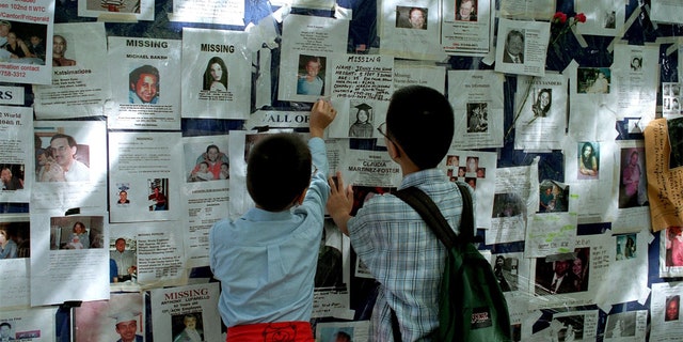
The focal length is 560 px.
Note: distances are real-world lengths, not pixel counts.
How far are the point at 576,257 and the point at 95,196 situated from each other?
1706 mm

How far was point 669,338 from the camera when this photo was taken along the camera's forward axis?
7.57ft

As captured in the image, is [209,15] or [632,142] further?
[632,142]

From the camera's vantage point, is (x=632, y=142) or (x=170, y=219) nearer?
(x=170, y=219)

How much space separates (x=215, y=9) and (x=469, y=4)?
2.76 ft

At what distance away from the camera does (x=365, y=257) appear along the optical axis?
1485 mm

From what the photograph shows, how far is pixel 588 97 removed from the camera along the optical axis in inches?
80.7

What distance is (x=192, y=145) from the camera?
1665 mm

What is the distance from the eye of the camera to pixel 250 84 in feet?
5.54

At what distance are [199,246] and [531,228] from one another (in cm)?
118

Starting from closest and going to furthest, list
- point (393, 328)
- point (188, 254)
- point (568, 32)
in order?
point (393, 328) → point (188, 254) → point (568, 32)

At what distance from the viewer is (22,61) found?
4.95ft

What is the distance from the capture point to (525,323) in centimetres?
208

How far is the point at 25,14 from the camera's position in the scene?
1494 mm

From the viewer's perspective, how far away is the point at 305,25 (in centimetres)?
172

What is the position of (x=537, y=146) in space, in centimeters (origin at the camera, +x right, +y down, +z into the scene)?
(71, -9, 201)

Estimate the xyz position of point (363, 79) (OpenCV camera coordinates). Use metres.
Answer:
(0.07, -0.29, 1.79)

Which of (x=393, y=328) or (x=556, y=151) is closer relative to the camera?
(x=393, y=328)

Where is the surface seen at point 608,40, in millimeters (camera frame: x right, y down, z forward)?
(993, -485, 2062)

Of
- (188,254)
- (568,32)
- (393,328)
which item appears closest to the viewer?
(393,328)

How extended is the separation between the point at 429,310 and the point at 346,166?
0.59 meters

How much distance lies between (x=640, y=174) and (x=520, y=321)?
0.75m

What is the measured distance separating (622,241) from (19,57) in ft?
7.09
